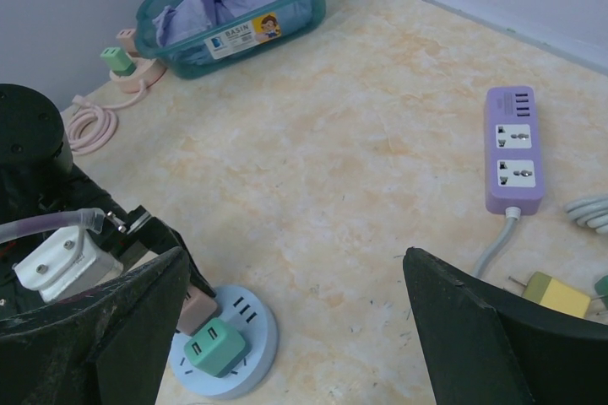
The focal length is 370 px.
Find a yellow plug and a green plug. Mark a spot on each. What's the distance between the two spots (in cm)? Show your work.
Yellow plug: pixel (548, 291), depth: about 30.8 cm
Green plug: pixel (217, 348), depth: about 30.8 cm
Difference across the image: about 28.6 cm
Depth difference = 30.8 - 30.8 = 0.0 cm
Total distance = sqrt(difference across the image^2 + depth difference^2) = sqrt(28.6^2 + 0.0^2) = 28.6 cm
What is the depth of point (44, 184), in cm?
26.2
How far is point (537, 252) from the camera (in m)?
0.354
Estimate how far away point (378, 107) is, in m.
0.511
